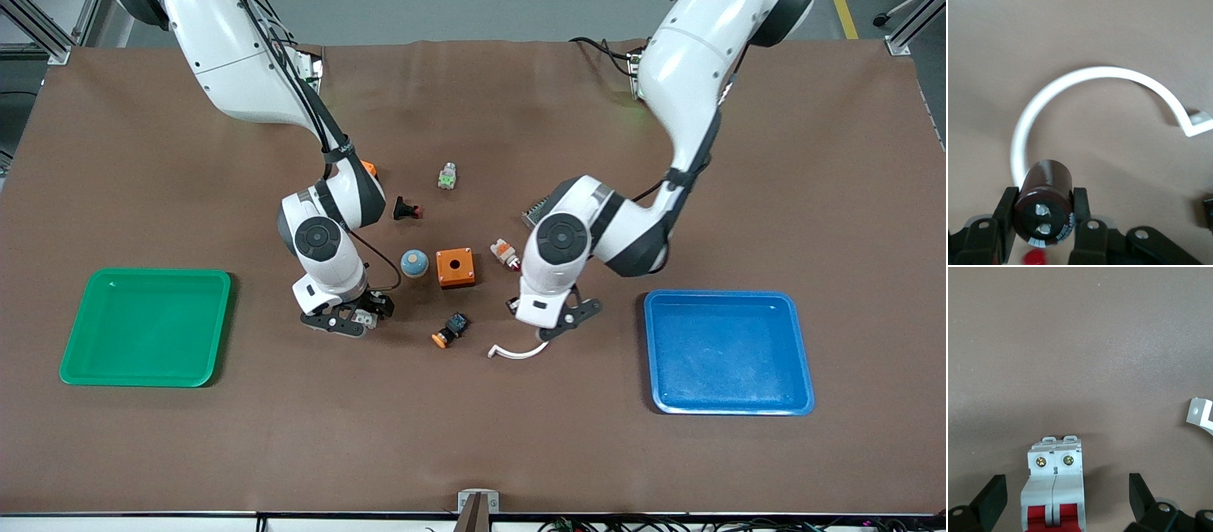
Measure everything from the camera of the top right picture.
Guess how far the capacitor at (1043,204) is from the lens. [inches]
approximately 5.3 in
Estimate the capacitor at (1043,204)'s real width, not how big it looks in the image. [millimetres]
approximately 29 mm
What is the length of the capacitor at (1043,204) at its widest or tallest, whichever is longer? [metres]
approximately 0.047 m
